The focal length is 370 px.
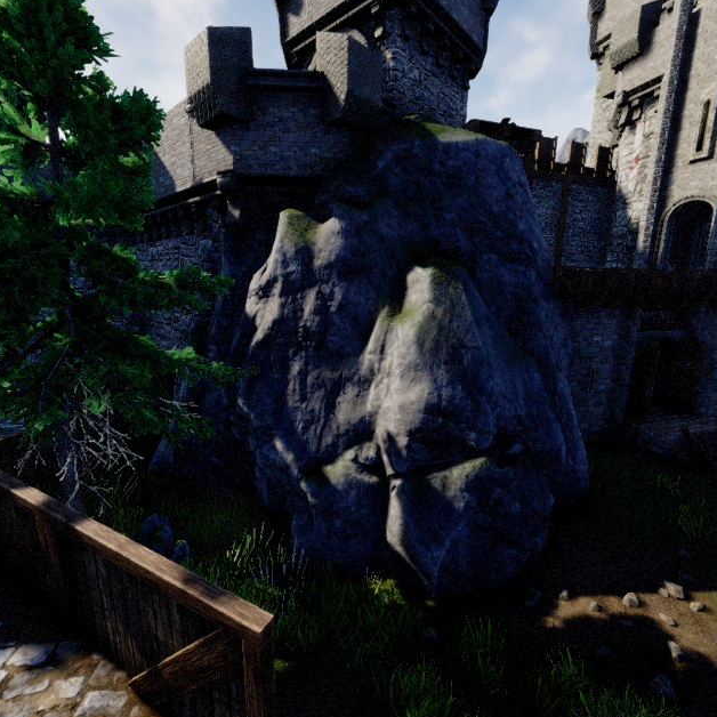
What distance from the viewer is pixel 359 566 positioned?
7.06m

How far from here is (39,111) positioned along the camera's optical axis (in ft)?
20.8

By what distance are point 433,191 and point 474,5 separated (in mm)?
9248

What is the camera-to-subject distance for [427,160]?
10.2 m

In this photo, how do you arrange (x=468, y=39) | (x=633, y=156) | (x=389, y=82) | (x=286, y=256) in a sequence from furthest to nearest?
(x=633, y=156)
(x=468, y=39)
(x=389, y=82)
(x=286, y=256)

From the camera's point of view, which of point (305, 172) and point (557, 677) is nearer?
point (557, 677)

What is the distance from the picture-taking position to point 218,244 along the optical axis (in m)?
12.1

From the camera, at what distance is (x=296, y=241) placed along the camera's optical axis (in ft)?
29.3

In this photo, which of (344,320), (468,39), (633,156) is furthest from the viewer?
(633,156)

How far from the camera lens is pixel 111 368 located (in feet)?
17.2

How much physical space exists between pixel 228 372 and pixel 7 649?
4528 mm

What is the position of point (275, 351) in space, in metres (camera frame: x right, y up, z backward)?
(-1.88, 0.16, -8.33)

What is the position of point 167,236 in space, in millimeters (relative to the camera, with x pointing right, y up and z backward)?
(-7447, 4718, -14293)

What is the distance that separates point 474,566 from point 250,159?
11.2 meters

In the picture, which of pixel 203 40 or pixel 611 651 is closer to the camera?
pixel 611 651

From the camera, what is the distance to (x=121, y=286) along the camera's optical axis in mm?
5915

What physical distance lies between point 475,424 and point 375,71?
376 inches

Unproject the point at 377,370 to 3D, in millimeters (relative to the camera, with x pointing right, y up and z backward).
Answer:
(405, -267, -7860)

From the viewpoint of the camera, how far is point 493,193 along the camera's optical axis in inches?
403

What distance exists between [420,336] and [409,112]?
9.09m

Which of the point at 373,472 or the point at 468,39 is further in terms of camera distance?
the point at 468,39

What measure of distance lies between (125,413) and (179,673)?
519 cm

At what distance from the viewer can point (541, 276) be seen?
10.5 m
